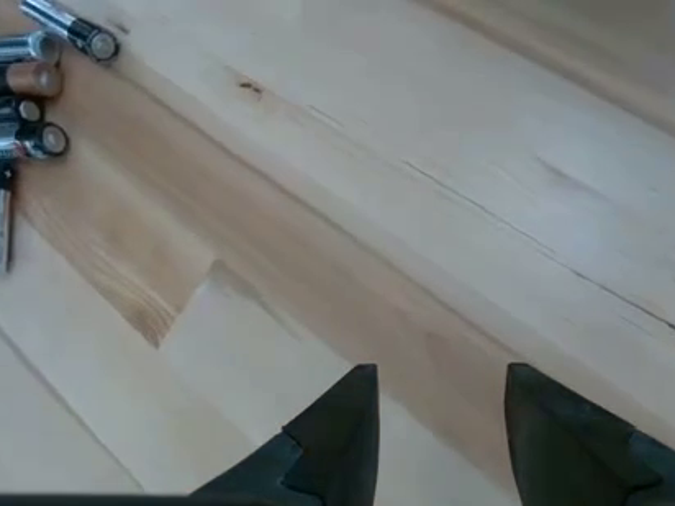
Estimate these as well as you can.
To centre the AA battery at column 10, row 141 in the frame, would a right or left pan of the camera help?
Left
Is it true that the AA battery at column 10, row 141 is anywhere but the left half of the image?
No
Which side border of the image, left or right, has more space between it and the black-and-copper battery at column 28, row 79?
Right
